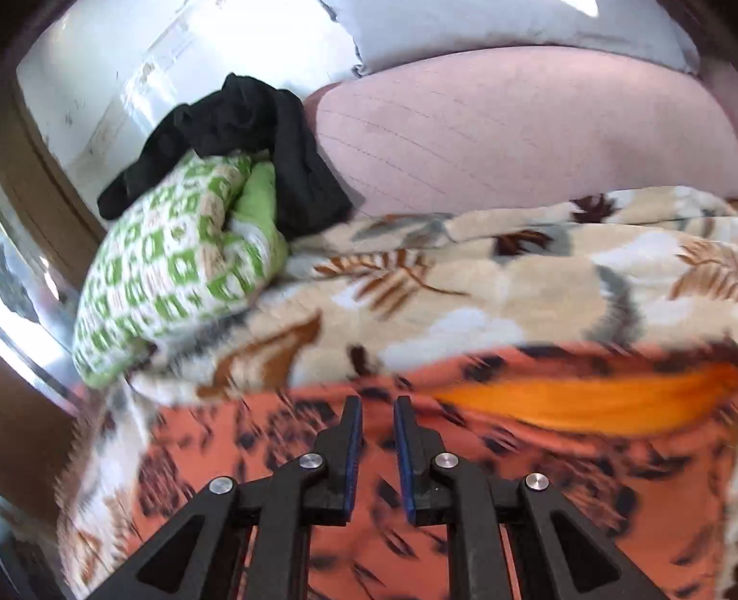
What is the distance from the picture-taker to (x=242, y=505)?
59 millimetres

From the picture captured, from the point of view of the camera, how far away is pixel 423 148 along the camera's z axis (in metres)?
0.27

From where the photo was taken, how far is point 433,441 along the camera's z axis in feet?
0.28

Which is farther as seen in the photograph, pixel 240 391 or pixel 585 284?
pixel 240 391

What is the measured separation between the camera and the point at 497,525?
0.05 meters

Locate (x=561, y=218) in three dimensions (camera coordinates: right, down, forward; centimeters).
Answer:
(19.6, -8.9, 24.9)

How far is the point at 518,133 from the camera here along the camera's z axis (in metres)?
0.23

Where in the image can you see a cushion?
[514, 19]

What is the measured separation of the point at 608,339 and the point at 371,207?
0.26m

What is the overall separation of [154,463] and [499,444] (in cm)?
34.5

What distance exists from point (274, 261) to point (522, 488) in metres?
0.33

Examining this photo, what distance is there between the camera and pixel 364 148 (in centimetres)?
29.0

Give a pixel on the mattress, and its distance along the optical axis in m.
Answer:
(538, 126), 0.223 m

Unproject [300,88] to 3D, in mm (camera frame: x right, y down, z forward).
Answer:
(-138, -427, 470)

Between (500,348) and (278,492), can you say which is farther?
(500,348)

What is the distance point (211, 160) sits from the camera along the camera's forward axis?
1.128 ft

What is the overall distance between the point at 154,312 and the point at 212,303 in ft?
0.30

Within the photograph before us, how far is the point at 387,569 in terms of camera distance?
11.8 centimetres

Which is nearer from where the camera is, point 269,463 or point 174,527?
point 174,527
